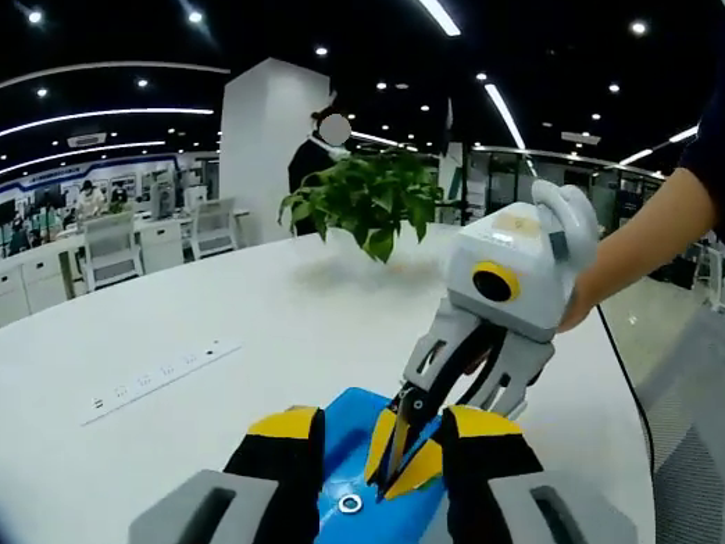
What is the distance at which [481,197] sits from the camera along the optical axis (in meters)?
5.401

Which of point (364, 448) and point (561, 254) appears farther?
point (364, 448)

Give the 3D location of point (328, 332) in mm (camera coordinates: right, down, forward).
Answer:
(-57, 100, 477)

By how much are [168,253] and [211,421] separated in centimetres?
247.6

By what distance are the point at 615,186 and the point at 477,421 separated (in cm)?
687.1

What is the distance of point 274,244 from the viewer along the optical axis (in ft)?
3.811

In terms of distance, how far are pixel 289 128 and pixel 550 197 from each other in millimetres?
3513

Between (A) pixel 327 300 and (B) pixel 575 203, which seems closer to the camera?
(B) pixel 575 203

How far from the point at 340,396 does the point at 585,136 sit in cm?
657.1

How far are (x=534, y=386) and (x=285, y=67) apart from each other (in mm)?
3733

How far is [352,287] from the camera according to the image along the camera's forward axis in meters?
0.690

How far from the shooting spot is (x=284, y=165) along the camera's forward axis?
3118 millimetres

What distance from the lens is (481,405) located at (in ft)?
0.472

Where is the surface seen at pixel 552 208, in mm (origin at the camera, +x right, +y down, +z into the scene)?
(100, -34, 130)

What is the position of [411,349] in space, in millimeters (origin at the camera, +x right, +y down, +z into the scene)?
(74, 116, 427)

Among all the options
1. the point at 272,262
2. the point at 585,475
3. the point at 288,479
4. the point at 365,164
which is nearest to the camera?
the point at 288,479

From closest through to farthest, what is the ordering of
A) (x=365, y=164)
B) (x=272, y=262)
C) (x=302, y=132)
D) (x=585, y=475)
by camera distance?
(x=585, y=475)
(x=365, y=164)
(x=272, y=262)
(x=302, y=132)

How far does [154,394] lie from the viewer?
28.2 centimetres

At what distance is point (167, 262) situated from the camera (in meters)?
2.173

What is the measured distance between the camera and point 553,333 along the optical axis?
0.137 meters

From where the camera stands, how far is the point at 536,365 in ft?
0.462

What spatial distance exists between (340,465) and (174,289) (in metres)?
0.644
